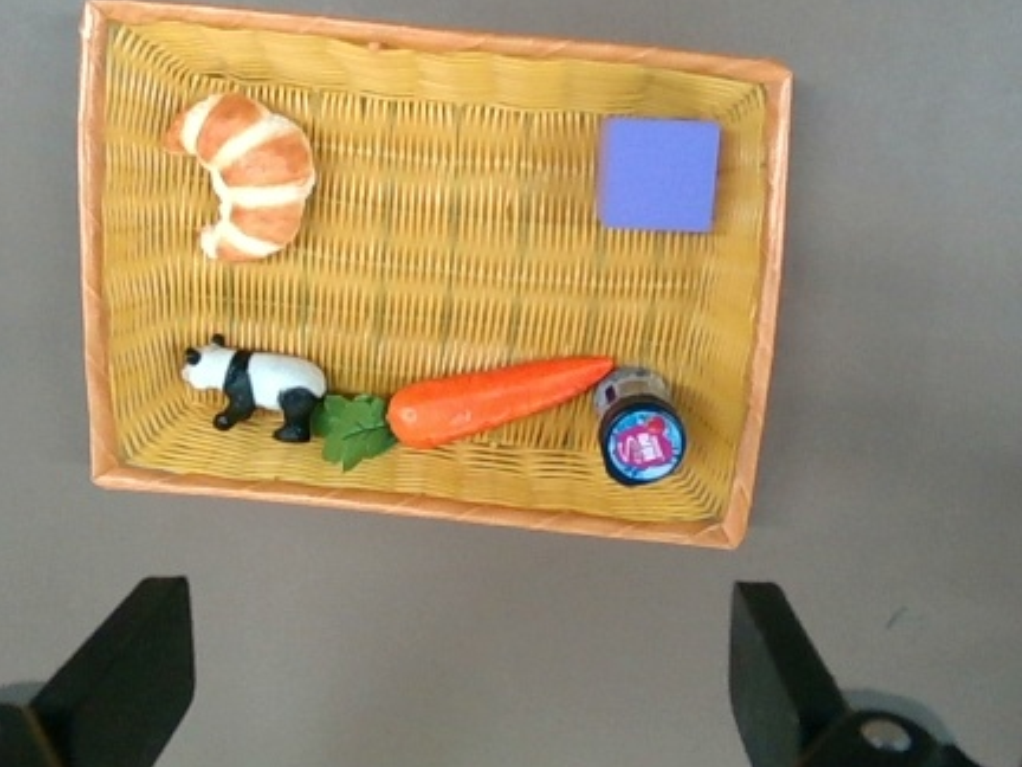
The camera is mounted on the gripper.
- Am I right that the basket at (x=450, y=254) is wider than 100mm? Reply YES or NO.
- YES
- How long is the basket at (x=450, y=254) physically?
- That's around 399mm.
